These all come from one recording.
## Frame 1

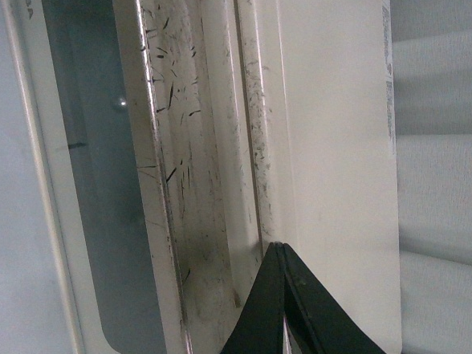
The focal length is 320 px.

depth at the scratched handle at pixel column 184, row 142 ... 9.4 centimetres
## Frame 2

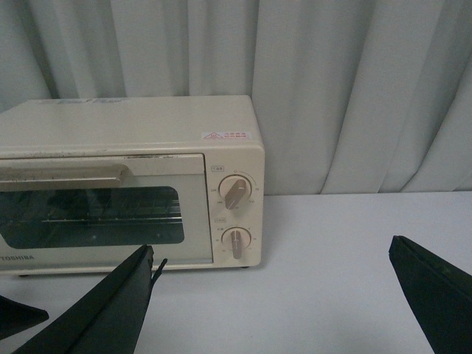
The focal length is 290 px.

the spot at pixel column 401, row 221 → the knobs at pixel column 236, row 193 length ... 36.6 centimetres
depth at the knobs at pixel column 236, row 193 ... 32.3 centimetres
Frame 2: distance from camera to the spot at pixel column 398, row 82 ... 43.8 centimetres
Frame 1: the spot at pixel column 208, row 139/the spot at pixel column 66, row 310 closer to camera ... The spot at pixel column 208, row 139
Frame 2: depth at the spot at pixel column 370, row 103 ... 45.8 centimetres
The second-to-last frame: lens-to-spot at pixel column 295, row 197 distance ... 11.0 centimetres
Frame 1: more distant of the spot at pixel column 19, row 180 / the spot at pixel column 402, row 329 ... The spot at pixel column 402, row 329
